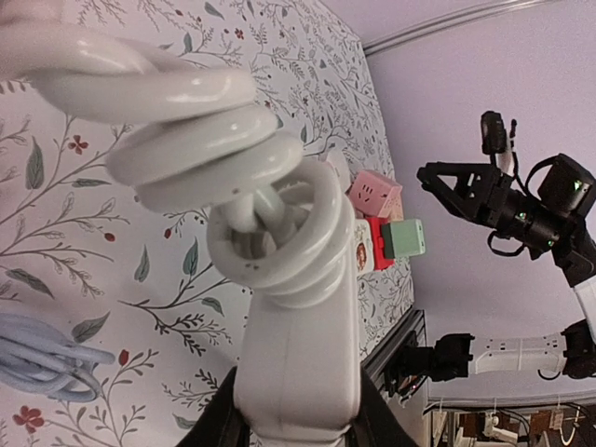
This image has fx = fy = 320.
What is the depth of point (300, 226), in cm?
7.8
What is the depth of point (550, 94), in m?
0.547
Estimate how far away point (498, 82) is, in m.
0.622
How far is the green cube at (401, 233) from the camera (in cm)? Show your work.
True size ~ 4.1 cm
Opposite edges: (400, 220), (405, 256)
Size in the image = sqrt((405 - 400)**2 + (256 - 220)**2) = 36 px
Depth = focal length * true size / size in the image = 320 * 4.1 / 36 = 36.4 cm
